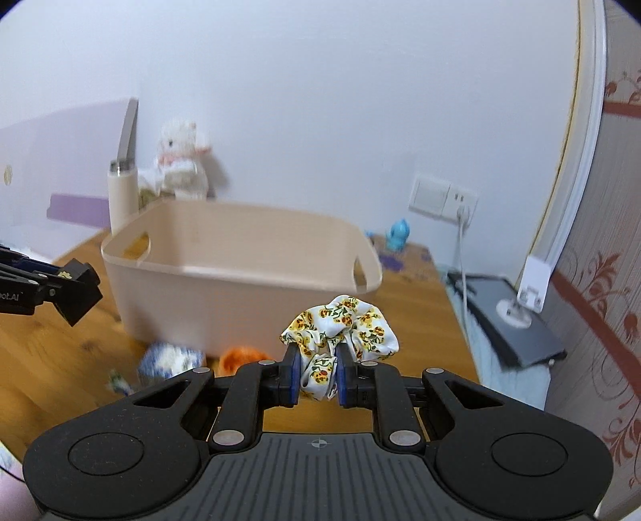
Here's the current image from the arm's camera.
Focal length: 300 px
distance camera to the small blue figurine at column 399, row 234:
668 millimeters.
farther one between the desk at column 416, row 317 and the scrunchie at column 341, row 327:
The desk.
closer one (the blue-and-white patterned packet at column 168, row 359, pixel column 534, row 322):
The blue-and-white patterned packet at column 168, row 359.
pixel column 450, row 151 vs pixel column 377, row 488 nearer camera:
Pixel column 377, row 488.
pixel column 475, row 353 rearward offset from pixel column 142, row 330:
238 millimeters.
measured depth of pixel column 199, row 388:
77 millimeters.
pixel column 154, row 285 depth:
247 millimeters.
